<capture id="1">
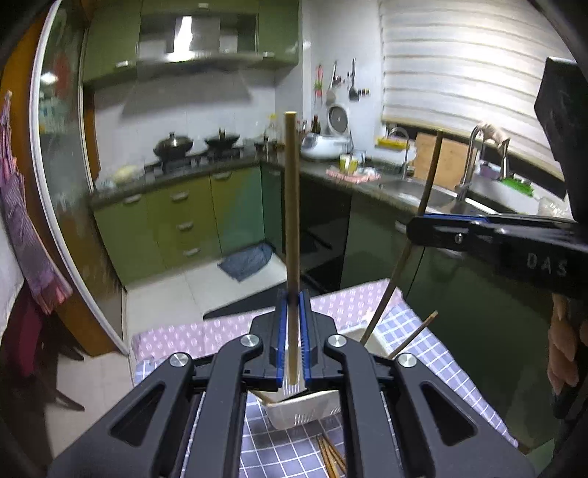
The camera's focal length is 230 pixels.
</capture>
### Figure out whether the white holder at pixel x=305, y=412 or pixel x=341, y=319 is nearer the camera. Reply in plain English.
The white holder at pixel x=305, y=412, by the look of it.

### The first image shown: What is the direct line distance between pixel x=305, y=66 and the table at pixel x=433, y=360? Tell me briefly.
The distance is about 6.9ft.

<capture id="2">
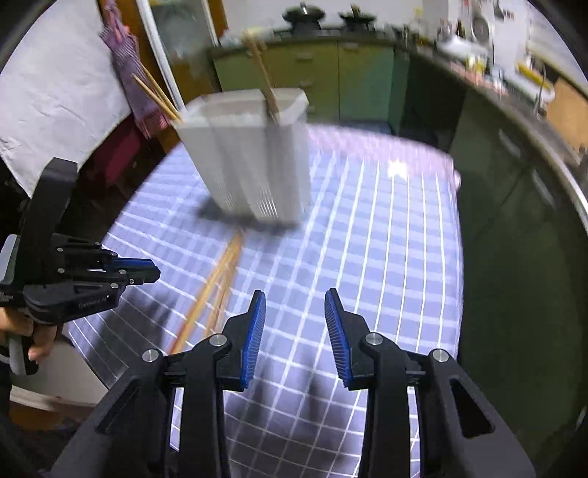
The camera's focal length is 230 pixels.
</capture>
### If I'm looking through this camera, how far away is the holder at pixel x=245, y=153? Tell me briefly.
It's roughly 0.7ft from the lens.

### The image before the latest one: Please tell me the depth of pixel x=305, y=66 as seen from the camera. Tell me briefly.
Around 5.0ft.

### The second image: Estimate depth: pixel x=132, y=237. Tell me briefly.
That's 1.1ft.

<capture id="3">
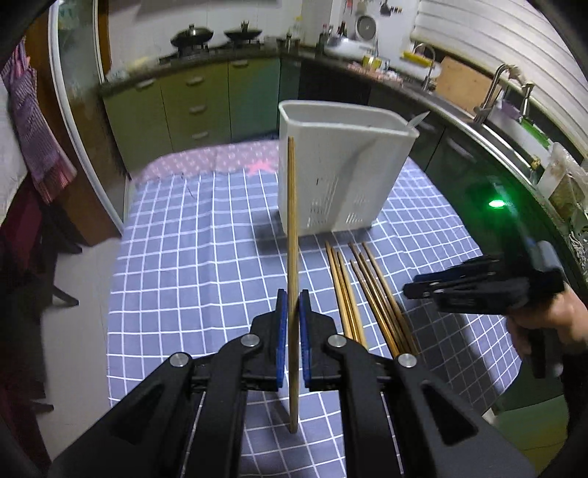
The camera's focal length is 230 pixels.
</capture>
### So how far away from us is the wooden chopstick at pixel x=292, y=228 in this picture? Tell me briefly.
About 0.5ft.

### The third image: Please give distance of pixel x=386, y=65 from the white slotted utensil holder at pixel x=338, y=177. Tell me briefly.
The distance is about 4.9ft.

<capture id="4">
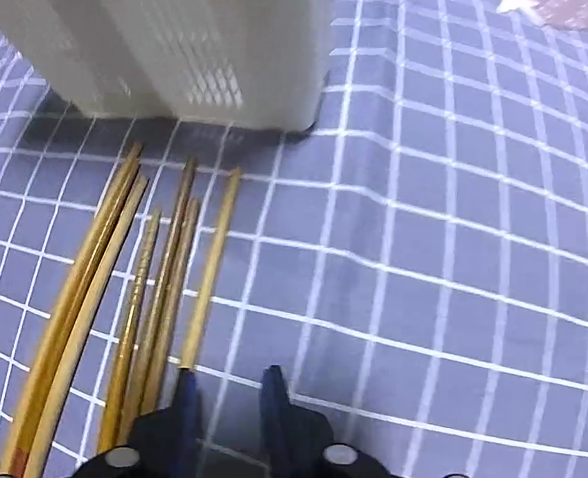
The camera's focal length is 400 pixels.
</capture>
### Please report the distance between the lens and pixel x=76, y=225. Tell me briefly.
Looks like 0.5ft.

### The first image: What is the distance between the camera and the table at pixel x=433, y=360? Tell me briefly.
I'd estimate 1.1ft.

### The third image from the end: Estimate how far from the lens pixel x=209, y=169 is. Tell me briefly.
Close to 0.8ft.

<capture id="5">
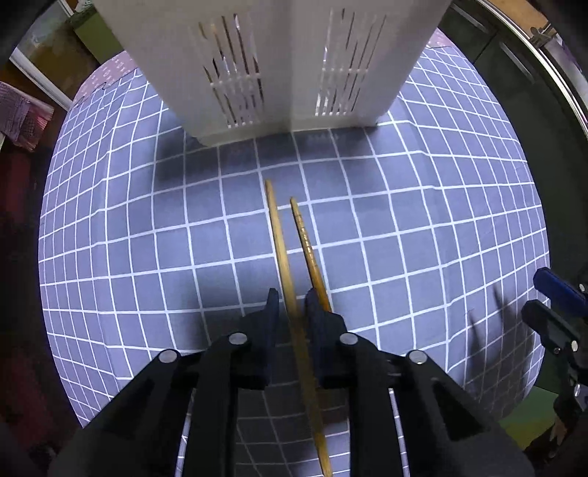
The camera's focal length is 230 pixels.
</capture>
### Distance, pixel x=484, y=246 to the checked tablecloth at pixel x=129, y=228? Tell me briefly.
0.9ft

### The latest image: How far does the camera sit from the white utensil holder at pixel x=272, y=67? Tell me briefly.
0.3ft, roughly.

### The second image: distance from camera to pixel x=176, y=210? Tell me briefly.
That's 1.1ft.

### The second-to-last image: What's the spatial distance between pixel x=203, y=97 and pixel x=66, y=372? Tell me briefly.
roughly 0.4ft

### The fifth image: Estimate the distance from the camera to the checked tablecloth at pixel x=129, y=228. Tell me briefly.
I'd estimate 0.4ft.

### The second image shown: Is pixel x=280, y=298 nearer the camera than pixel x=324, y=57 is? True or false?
true

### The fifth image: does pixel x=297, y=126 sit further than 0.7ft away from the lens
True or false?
false

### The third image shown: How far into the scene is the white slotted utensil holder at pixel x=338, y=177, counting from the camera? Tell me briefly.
It's 0.7ft away.

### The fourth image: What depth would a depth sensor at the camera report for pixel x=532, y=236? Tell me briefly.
0.5ft, roughly.

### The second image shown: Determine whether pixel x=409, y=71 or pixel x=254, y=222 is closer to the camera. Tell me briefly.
Closer: pixel x=254, y=222

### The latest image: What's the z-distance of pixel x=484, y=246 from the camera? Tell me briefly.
It's about 0.4ft away.

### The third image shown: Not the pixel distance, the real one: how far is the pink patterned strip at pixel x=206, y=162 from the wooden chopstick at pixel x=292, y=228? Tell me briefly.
Roughly 1.1ft.

